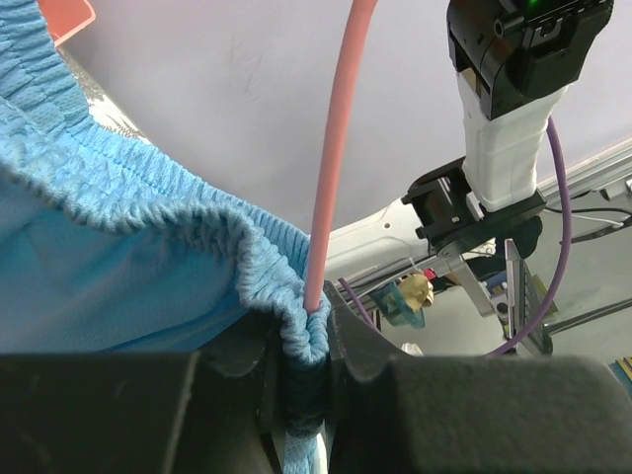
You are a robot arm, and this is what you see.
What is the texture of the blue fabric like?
The blue fabric looks soft and fuzzy, with a ribbed, looped texture like terry cloth along its edge.

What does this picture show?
A dark gripper holds the edge of a fuzzy light blue cloth beside a pink rod-like object, with a black-and-white robot arm and assorted clutter in the background.

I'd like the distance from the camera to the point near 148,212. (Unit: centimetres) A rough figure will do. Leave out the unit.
13

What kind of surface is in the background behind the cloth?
Behind the cloth is a plain, pale grey-white surface.

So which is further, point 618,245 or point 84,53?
point 618,245

